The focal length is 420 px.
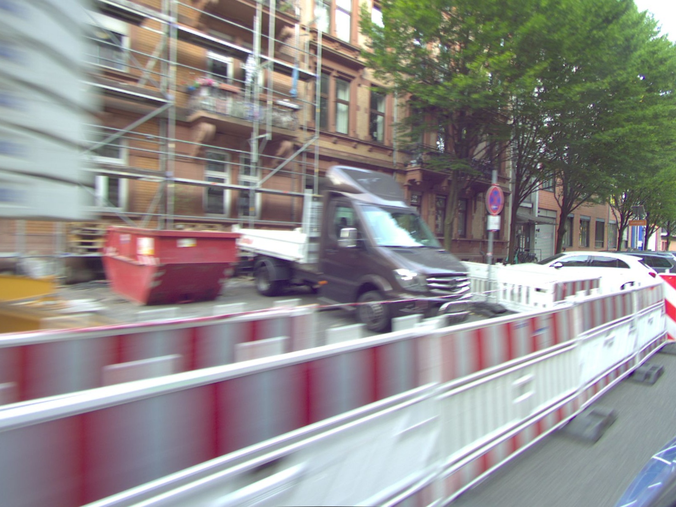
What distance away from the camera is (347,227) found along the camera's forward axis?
7.15 metres

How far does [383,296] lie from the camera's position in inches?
275

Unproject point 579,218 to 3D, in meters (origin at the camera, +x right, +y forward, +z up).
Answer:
(18.83, 33.19, 2.63)

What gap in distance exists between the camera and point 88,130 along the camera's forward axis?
10.4 ft

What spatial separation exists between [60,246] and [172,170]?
3332mm

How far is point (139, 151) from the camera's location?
1172 cm

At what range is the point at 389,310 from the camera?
22.5 feet

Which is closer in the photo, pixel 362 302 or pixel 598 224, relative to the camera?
pixel 362 302

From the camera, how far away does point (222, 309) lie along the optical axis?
7.91 metres

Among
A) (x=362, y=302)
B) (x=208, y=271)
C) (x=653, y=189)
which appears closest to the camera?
(x=362, y=302)

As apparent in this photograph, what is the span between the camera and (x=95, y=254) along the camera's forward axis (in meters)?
10.1

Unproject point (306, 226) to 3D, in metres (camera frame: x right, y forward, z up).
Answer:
(-0.64, 8.55, 0.53)

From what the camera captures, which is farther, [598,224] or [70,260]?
[598,224]

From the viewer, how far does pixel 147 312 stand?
23.8ft

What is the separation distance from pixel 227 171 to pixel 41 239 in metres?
5.54

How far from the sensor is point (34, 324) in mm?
5624

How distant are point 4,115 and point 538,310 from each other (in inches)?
352

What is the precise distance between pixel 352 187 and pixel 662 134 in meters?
13.1

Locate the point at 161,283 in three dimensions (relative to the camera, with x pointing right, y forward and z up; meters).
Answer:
(-3.35, 7.89, -0.55)

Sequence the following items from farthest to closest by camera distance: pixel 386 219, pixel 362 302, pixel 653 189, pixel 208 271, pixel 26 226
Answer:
pixel 653 189, pixel 26 226, pixel 386 219, pixel 208 271, pixel 362 302

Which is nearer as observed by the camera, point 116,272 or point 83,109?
point 83,109

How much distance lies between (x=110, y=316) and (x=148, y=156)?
6.46m

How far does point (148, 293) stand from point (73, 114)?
17.9ft
